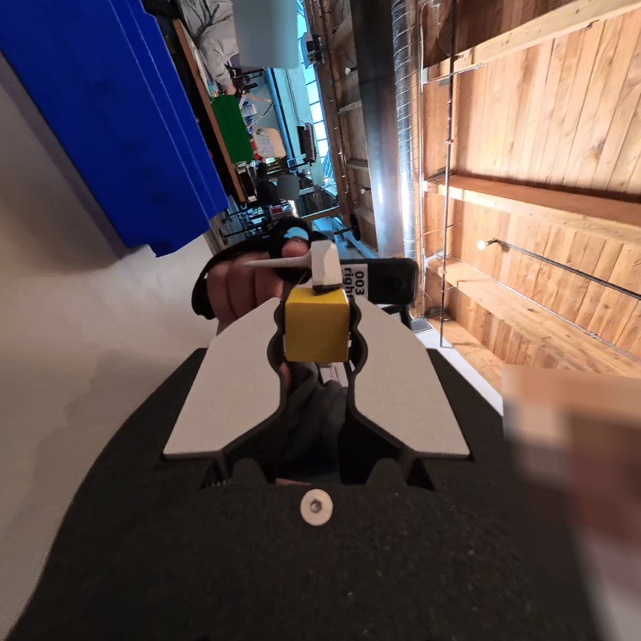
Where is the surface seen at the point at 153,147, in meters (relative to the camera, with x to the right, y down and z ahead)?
(-0.164, -0.170, 0.263)

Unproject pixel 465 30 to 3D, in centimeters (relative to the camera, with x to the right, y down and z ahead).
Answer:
(157.7, -314.6, 291.8)

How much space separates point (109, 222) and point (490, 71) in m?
4.092

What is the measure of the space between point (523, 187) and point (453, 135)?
141.3 cm

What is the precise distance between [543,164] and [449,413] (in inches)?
143.68

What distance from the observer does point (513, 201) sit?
2.614m

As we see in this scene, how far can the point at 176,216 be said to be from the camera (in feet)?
0.976

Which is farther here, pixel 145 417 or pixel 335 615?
pixel 145 417

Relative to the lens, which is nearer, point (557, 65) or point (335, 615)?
point (335, 615)

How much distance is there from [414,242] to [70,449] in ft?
14.528

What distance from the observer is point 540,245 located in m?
2.888

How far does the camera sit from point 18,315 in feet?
0.565

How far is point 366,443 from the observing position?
0.231ft

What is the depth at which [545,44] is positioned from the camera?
2.276 metres

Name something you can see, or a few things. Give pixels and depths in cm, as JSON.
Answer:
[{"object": "yellow wooden cube", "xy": [317, 326], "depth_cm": 12.3}, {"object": "blue bin", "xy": [104, 104], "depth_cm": 24.5}]

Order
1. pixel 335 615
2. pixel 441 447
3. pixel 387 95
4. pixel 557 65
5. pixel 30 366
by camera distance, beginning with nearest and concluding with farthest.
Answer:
pixel 335 615
pixel 441 447
pixel 30 366
pixel 557 65
pixel 387 95

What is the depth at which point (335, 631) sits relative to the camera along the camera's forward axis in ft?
0.120

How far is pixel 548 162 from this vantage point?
2553 millimetres
